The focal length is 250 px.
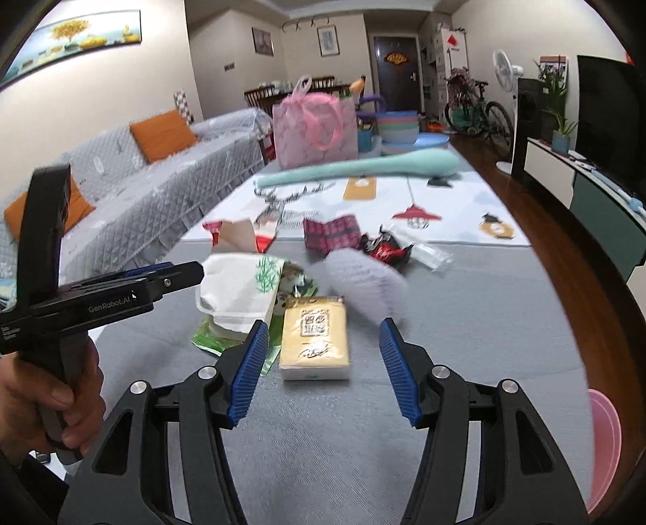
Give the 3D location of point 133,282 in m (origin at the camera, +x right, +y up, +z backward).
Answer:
(-0.105, -0.009, -0.108)

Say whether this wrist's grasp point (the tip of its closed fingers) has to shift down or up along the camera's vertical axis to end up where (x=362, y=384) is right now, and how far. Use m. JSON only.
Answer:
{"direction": "down", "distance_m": 0.057}

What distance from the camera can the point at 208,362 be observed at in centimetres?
20.8

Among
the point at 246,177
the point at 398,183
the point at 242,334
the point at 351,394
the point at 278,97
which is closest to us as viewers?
the point at 351,394

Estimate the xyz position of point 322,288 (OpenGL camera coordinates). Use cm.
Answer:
(-0.1, -2.5, -27.0)

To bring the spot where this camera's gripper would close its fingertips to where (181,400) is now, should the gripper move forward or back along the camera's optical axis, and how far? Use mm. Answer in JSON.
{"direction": "back", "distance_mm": 70}

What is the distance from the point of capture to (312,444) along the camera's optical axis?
14.4cm

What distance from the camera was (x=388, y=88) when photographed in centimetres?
449.5

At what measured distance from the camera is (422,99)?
4.52 m

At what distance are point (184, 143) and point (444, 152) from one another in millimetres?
1817

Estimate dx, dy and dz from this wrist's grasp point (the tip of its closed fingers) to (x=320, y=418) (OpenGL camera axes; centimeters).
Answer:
(-0.3, -7.7, -3.1)

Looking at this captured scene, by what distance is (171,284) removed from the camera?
0.15m

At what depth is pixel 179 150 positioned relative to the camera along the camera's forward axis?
1.47 meters

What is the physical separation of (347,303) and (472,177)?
476 mm

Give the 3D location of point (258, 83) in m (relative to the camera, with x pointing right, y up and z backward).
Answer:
(-0.987, 2.772, -2.944)

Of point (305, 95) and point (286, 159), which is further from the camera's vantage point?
point (286, 159)

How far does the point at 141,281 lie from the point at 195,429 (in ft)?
0.32

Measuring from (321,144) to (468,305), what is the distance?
1.497ft

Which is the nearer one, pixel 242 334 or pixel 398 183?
pixel 242 334

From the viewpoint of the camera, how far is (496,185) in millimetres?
1421

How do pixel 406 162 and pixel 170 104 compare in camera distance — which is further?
pixel 170 104

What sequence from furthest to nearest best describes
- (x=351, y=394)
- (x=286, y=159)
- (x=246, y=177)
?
1. (x=246, y=177)
2. (x=286, y=159)
3. (x=351, y=394)

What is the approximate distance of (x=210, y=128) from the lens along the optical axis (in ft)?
5.24

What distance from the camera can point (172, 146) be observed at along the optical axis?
141.4 cm

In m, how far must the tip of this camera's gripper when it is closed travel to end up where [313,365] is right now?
0.06

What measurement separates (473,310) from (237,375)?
0.742ft

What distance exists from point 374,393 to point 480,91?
9.788ft
